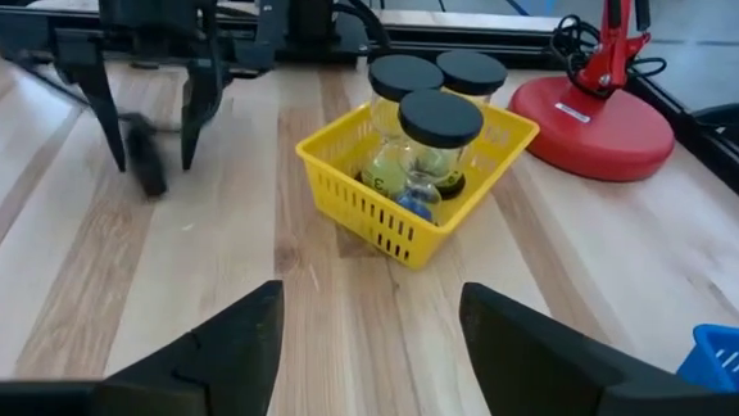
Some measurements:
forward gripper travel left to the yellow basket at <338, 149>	0.21 m
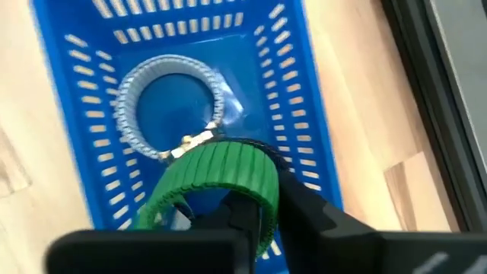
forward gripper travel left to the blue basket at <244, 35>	0.08 m
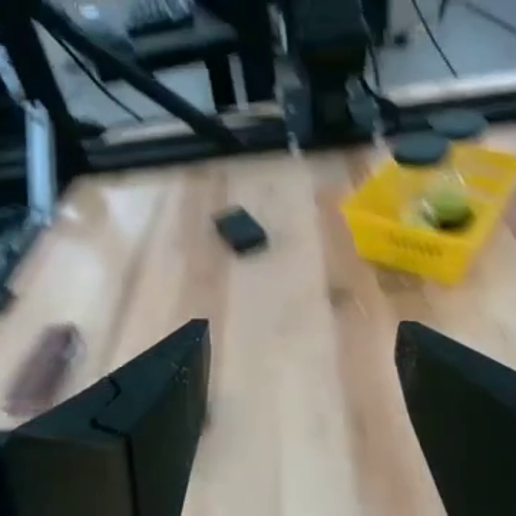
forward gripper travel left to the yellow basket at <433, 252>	0.25 m
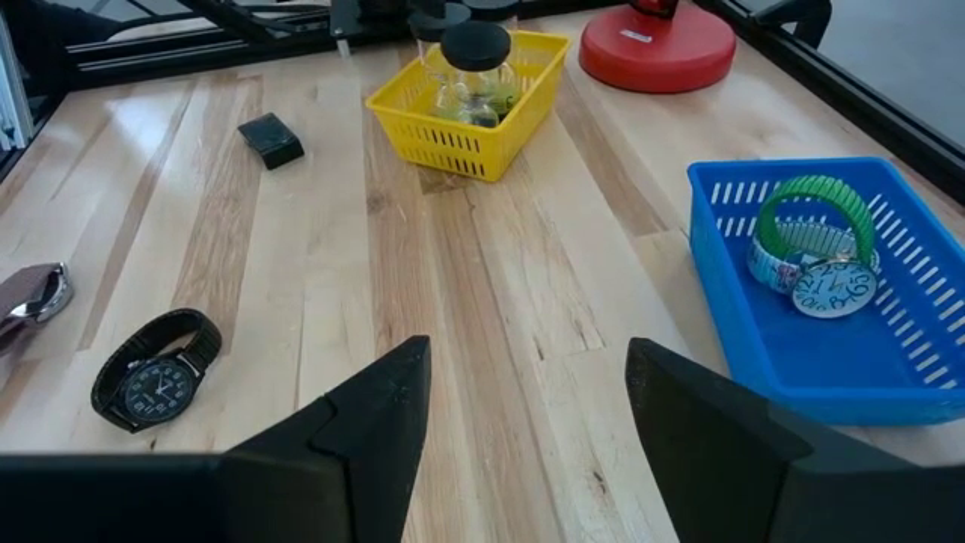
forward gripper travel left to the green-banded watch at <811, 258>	0.17 m
